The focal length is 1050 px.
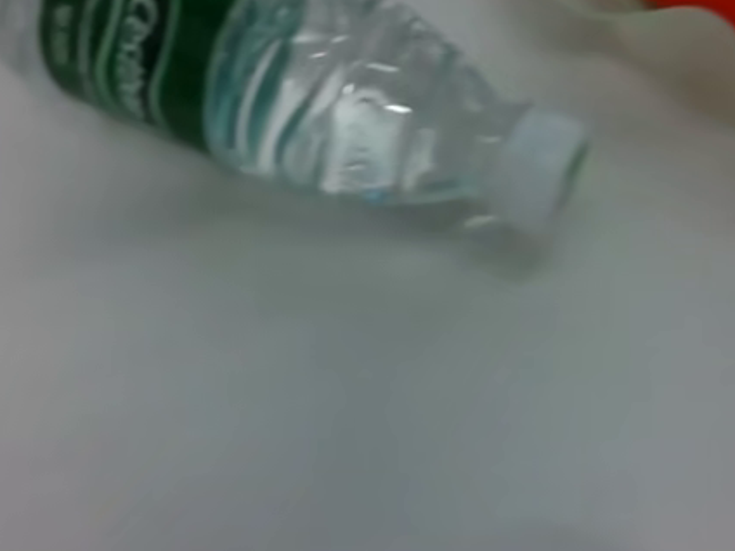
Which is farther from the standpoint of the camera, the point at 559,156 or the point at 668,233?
the point at 668,233

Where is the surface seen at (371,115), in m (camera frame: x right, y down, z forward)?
(0.001, -0.042, 0.279)

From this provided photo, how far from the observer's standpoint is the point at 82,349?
0.950 feet

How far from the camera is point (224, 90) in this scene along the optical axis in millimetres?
281

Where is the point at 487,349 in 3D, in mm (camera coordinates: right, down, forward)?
(33, 20, 284)

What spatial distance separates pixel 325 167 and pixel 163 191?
0.195 ft

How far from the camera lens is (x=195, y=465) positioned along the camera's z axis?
0.269 m

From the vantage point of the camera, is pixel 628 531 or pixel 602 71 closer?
pixel 628 531

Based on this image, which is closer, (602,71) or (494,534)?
(494,534)

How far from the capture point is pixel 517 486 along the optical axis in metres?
0.262

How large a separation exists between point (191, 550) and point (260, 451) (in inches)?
1.16

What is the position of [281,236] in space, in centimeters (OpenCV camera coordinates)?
(-2.5, -1.1, 30.8)

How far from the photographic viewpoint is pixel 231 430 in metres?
0.274

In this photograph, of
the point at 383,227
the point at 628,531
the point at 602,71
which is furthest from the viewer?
the point at 602,71

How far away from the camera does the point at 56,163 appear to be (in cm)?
32.7

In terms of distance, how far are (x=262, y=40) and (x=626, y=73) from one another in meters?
0.127

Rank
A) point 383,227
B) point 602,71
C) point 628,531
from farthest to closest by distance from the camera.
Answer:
point 602,71 → point 383,227 → point 628,531

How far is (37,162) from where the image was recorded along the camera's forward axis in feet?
1.074

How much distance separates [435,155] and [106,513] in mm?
123

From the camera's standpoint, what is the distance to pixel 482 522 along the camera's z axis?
0.844 ft

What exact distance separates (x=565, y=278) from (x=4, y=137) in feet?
0.580

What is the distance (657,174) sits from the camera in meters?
0.315

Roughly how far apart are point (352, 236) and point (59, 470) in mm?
102
